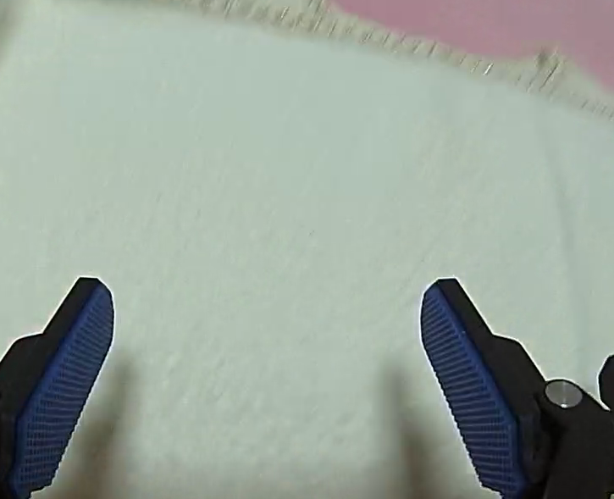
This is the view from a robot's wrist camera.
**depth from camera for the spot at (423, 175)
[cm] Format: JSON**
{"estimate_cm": 22.7}

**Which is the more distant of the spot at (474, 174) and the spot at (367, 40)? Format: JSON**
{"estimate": "spot at (367, 40)"}

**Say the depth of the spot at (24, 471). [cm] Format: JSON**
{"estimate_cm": 6.7}

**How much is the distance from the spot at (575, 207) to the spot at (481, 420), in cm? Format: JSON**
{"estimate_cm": 19.5}

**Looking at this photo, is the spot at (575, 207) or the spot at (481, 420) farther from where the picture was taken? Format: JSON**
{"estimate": "spot at (575, 207)"}

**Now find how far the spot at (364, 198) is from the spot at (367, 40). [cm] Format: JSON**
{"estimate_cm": 11.6}

